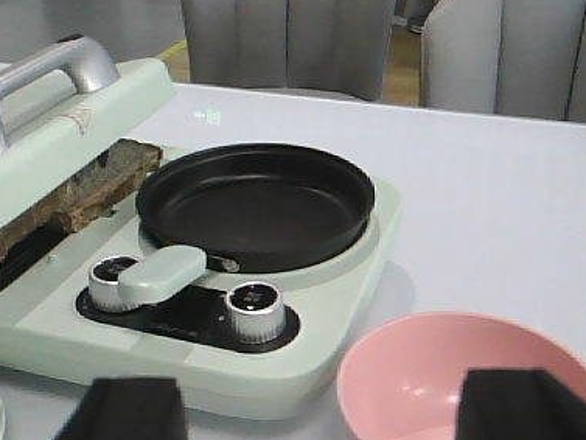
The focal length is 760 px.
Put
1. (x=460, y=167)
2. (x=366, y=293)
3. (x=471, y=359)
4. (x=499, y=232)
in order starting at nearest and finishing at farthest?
(x=471, y=359) → (x=366, y=293) → (x=499, y=232) → (x=460, y=167)

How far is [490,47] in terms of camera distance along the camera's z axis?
4.133ft

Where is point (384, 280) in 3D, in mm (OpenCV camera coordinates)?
(69, 46, 574)

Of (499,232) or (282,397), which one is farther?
(499,232)

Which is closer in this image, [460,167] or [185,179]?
[185,179]

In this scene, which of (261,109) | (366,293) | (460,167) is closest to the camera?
(366,293)

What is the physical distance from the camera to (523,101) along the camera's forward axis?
1.293 m

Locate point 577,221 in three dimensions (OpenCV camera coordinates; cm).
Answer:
(24.4, 0.1, 65.6)

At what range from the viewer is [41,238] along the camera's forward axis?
0.509 m

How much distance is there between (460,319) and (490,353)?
0.081 feet

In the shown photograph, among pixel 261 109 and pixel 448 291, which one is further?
pixel 261 109

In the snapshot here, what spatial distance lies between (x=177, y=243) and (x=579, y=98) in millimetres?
989

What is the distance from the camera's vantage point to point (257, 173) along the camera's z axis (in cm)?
59.7

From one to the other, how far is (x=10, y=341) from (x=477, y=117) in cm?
59.6

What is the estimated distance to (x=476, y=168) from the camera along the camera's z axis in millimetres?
746

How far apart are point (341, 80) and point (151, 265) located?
4.754ft

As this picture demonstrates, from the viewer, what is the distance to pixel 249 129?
0.833m

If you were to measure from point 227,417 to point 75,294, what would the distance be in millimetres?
115

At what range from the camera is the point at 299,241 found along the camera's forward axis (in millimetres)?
511

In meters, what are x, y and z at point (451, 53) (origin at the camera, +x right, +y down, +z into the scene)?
(0.257, -0.269, 1.238)

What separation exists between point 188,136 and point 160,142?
3.3cm

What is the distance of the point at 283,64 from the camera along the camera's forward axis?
6.063 feet

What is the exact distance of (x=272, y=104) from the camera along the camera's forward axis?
90.0cm
